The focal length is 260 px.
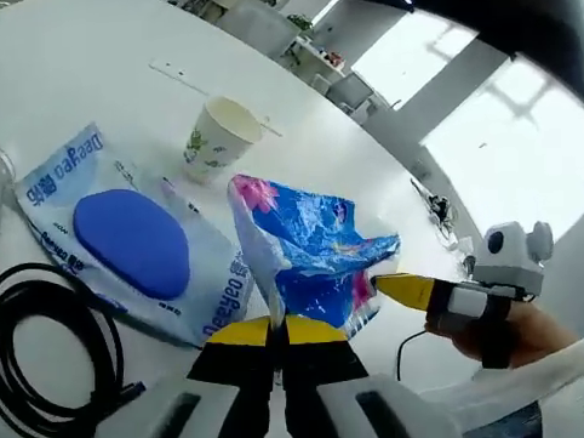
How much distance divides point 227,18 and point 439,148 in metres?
2.390

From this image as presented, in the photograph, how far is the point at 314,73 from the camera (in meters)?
3.137

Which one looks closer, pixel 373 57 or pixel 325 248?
pixel 325 248

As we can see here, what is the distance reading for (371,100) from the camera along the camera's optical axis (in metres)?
2.866

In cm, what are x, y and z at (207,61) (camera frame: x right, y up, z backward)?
(-19.0, 35.9, -48.2)

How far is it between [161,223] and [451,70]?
346.7 centimetres

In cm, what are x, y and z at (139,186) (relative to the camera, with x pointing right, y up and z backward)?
(-13.6, 2.8, -20.0)

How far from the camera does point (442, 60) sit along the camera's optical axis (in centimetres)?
249.5

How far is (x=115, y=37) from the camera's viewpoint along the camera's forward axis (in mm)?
303

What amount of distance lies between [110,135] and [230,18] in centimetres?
145.5

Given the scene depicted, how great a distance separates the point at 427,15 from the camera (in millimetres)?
2778

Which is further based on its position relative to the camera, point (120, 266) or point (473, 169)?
point (473, 169)

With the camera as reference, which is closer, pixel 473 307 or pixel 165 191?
pixel 473 307

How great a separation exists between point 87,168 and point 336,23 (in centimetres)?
663.2

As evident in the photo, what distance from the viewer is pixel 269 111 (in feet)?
1.722

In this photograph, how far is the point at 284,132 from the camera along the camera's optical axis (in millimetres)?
505

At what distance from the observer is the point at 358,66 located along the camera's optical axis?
12.839 ft
